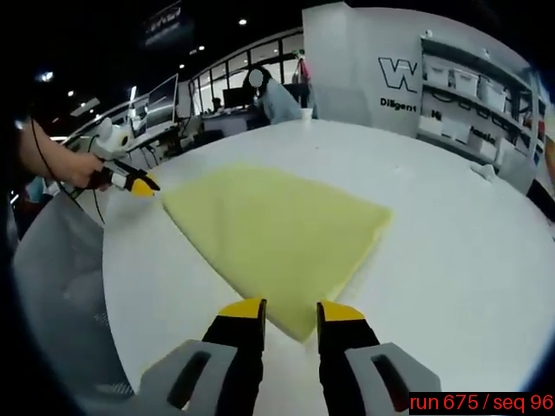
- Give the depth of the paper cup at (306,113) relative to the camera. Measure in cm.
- Approx. 90.6 cm.
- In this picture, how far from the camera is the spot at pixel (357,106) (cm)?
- Approx. 111.6 cm.
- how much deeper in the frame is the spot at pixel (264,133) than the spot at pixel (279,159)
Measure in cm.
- Approx. 28.8 cm.
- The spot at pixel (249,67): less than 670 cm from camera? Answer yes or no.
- Yes.
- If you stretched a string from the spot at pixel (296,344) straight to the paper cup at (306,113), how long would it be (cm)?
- Approx. 104.4 cm.
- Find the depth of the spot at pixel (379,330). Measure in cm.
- Approx. 12.1 cm.
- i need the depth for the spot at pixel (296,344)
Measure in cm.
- Approx. 12.1 cm.
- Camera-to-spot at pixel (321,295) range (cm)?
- Approx. 15.3 cm.
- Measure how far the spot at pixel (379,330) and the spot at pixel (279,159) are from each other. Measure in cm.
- Approx. 42.0 cm.
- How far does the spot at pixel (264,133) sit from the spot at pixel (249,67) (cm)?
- Approx. 439.7 cm.
